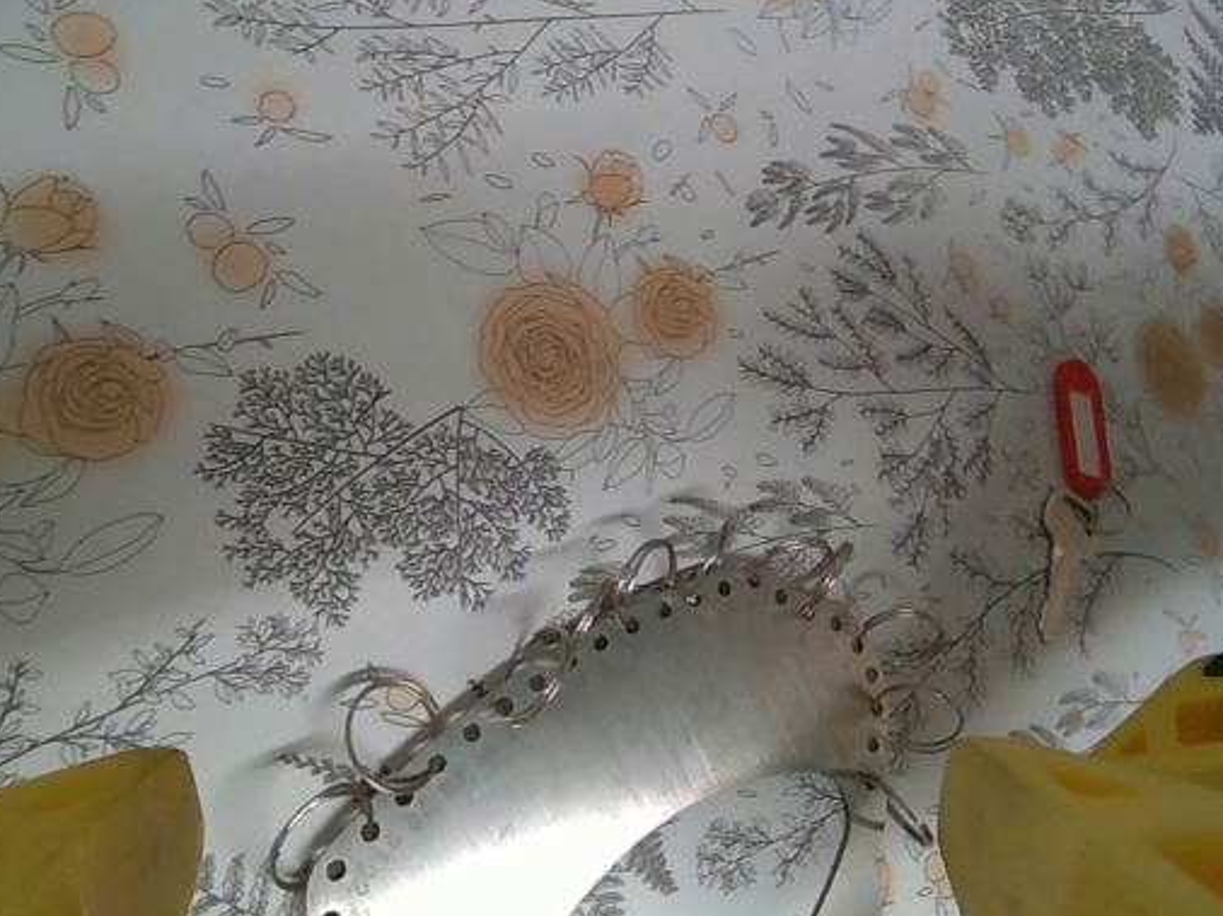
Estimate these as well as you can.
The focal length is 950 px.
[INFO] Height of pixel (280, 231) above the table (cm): 0
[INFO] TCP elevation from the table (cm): 12
